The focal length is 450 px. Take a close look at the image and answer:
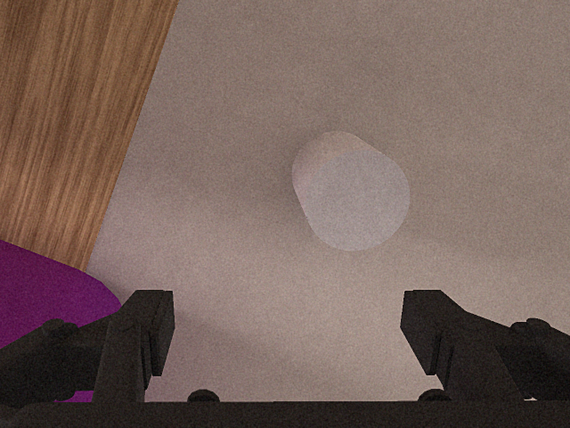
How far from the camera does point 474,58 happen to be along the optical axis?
0.179 meters

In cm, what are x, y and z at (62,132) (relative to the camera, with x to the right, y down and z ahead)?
(-8.8, -3.2, 17.1)

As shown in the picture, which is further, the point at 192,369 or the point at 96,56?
the point at 192,369

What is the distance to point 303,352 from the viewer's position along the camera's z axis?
0.216 meters

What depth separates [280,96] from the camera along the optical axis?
0.176 metres

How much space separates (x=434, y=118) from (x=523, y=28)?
0.148 feet

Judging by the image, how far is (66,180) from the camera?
0.582 ft

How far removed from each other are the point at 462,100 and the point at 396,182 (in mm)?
59

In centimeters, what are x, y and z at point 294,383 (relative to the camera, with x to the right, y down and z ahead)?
(0.4, 8.4, 22.2)

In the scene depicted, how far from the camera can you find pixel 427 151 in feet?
0.620

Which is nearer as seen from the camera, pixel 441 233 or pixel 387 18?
pixel 387 18

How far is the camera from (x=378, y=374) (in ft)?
0.737

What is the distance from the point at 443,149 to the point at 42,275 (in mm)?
172

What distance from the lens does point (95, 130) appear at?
0.172 meters

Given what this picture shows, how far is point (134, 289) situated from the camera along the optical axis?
0.645 feet

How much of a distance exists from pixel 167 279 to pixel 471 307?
142 mm

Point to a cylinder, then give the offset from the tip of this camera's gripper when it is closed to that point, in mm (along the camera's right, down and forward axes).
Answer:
(349,191), offset (20, -33, 28)
